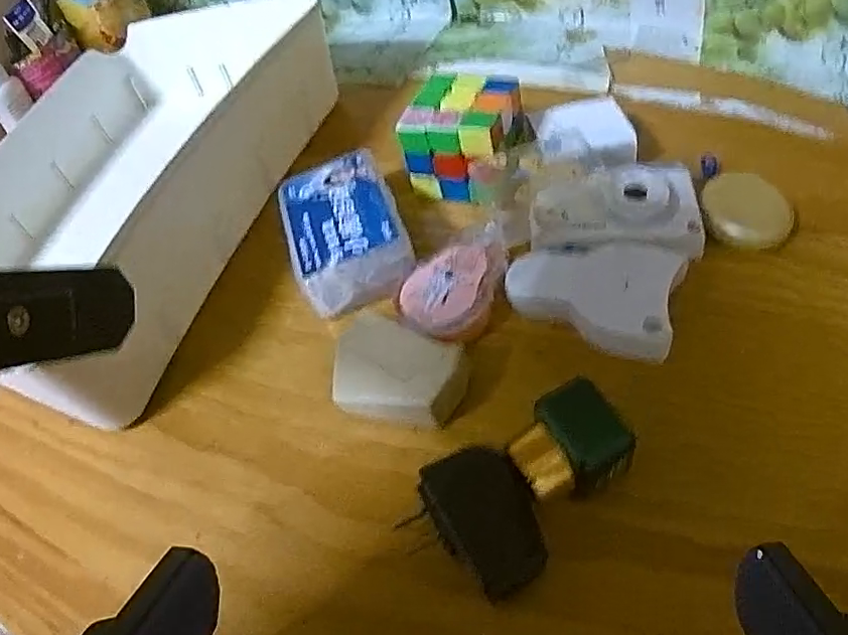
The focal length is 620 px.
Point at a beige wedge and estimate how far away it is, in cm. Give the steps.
Pixel: (400, 375)
Edges: (334, 352), (463, 397)
Span in pixels = sqrt((463 - 334)^2 + (397 - 352)^2) = 137 px
Real span: about 6.3 cm
Depth = focal length * real span / span in pixels = 620 * 6.3 / 137 = 28.5 cm
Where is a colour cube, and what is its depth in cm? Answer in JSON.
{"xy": [460, 139], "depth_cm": 30.7}
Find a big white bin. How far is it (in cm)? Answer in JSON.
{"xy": [229, 164], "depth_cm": 32.4}
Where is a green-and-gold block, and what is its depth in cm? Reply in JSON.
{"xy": [582, 430], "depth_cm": 22.9}
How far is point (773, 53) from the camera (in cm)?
39.2
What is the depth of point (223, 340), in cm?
32.3
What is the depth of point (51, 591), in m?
0.26
